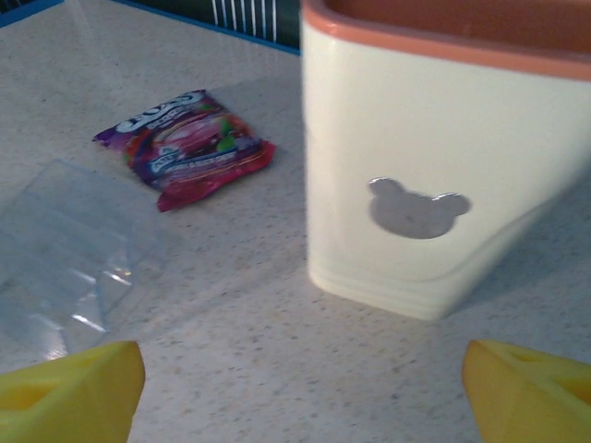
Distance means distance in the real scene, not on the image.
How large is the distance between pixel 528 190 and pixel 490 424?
10.1 cm

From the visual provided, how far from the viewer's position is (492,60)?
0.11 m

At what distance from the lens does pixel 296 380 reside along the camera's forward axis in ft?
0.80

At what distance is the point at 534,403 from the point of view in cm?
6.6

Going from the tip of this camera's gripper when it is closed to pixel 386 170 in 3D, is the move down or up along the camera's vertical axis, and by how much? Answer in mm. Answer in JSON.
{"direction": "up", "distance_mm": 59}

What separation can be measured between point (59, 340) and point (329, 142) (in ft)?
0.80

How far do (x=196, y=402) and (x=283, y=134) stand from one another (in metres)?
0.27

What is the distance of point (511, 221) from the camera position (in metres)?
0.16

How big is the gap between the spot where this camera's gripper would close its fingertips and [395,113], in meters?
0.10

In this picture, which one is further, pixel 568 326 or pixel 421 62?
pixel 568 326

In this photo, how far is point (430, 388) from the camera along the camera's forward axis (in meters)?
0.24

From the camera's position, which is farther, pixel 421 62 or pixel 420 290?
pixel 420 290

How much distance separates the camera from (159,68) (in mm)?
481

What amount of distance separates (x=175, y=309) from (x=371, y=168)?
18.9 cm

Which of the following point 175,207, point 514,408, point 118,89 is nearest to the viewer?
point 514,408

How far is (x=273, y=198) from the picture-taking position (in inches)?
13.41

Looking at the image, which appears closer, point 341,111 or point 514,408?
point 514,408

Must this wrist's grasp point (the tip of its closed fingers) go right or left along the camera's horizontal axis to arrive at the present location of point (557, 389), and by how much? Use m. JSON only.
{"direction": "right", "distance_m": 0.046}

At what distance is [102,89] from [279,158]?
26.0cm

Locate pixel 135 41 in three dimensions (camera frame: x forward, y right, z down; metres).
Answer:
(0.527, -0.238, -0.271)

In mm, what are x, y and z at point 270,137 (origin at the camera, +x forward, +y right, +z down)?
(394, -29, -96)

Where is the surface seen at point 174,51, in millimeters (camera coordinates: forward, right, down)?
(508, -173, -247)

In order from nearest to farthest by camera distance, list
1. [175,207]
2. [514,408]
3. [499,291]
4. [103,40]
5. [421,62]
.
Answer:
[514,408]
[421,62]
[499,291]
[175,207]
[103,40]

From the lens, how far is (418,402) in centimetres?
23.5

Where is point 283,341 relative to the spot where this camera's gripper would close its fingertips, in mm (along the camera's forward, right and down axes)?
(167, -11, 49)

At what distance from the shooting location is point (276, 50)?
0.51m

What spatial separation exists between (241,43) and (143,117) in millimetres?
228
